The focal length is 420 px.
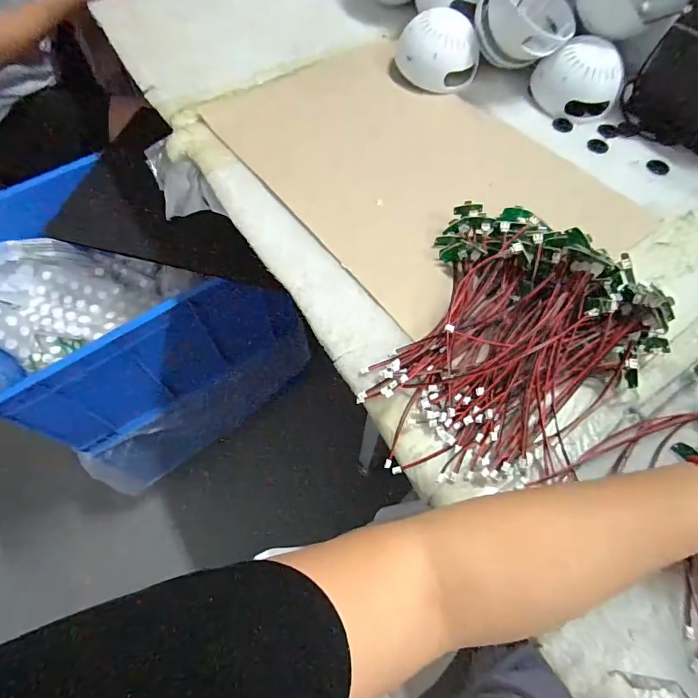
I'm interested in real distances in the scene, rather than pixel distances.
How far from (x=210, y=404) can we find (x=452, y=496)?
0.786 metres

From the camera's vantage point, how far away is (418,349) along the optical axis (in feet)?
1.272

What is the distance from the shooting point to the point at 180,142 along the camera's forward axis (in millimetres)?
518

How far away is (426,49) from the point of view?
0.545 meters

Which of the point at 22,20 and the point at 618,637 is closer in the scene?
the point at 618,637

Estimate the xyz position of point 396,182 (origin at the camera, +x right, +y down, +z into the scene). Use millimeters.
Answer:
(65, -229, 577)

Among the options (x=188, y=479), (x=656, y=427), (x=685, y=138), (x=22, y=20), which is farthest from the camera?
(x=188, y=479)

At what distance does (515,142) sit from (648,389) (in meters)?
0.354

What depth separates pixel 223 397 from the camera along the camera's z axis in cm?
101.8

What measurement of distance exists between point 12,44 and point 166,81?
1.015 feet

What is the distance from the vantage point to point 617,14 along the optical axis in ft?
1.644

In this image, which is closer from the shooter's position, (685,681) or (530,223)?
(685,681)

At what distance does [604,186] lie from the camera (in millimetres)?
508

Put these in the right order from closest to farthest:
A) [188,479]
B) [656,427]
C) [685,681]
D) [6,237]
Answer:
[685,681], [656,427], [6,237], [188,479]

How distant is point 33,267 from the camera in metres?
0.826

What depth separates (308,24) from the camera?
0.653 m

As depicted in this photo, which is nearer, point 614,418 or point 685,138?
point 614,418

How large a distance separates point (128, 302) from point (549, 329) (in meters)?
0.759

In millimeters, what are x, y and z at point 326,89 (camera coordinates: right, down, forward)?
(-32, -362, 587)

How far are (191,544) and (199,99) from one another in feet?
3.376

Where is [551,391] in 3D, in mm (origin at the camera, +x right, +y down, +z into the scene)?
(172, 36, 357)

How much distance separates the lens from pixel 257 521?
109.9cm

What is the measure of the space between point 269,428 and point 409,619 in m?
0.873
